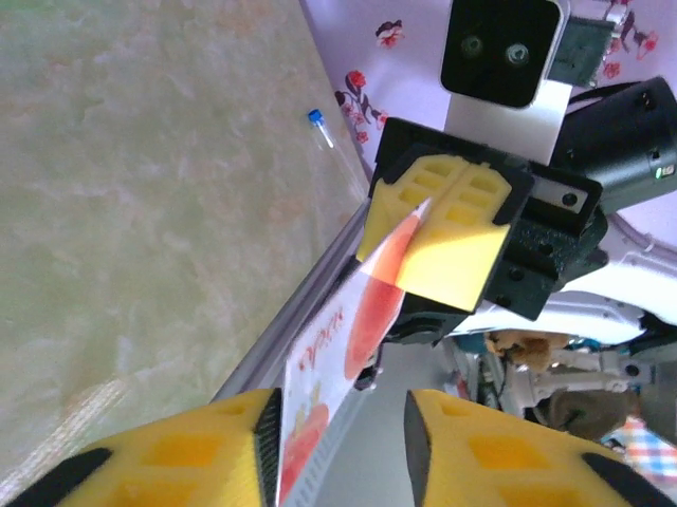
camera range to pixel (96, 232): 26 centimetres
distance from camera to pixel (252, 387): 35 centimetres
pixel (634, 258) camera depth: 34 centimetres
